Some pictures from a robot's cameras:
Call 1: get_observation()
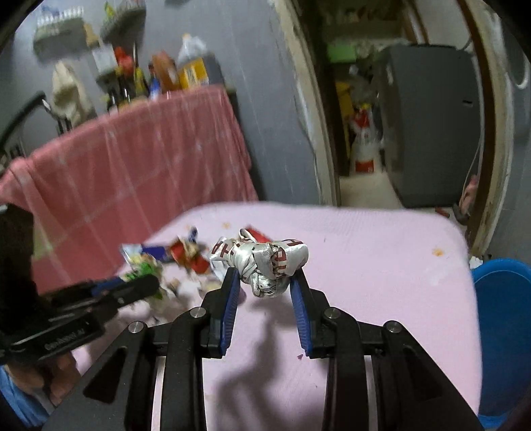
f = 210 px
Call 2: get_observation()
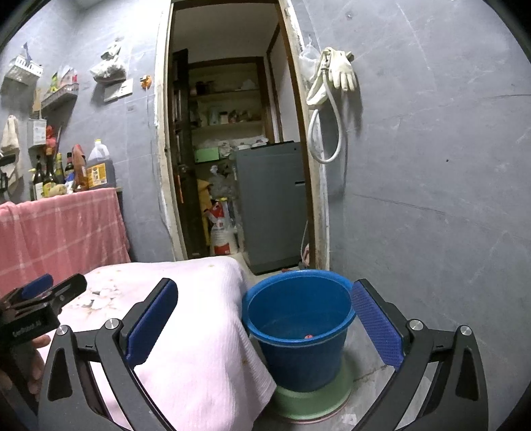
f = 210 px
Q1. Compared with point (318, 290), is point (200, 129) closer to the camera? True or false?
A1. false

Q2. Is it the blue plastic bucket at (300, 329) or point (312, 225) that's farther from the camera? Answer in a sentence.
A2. Of the two, the blue plastic bucket at (300, 329) and point (312, 225), the farther is point (312, 225).

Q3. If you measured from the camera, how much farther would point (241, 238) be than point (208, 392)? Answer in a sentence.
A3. The distance from the camera to point (241, 238) exceeds that to point (208, 392) by 140.4 cm.

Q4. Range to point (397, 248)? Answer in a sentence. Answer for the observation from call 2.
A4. From where the picture was taken, point (397, 248) is about 63.5 cm away.

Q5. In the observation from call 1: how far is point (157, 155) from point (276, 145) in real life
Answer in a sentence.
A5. In the real scene, point (276, 145) and point (157, 155) are separated by 40.7 cm, point to point.

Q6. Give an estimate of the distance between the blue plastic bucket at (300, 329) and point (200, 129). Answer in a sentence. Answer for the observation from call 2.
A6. The straight-line distance between the blue plastic bucket at (300, 329) and point (200, 129) is 204.5 cm.

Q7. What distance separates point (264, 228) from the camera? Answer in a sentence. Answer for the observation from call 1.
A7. Measured from the camera, point (264, 228) is 27.5 cm away.

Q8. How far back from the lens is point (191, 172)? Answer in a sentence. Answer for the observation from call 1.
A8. In camera coordinates, point (191, 172) has a depth of 45.3 cm.

